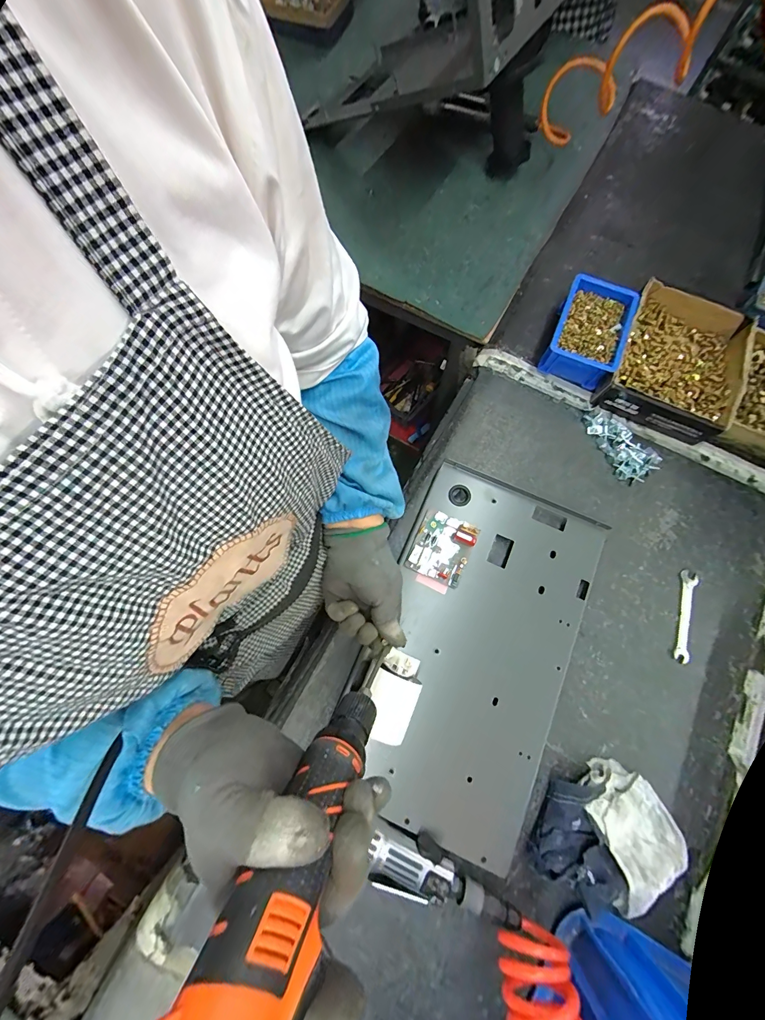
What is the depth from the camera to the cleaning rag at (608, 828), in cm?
39.3
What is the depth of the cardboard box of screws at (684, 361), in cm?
51.5
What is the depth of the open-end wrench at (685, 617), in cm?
47.3
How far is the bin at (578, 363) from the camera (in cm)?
54.1
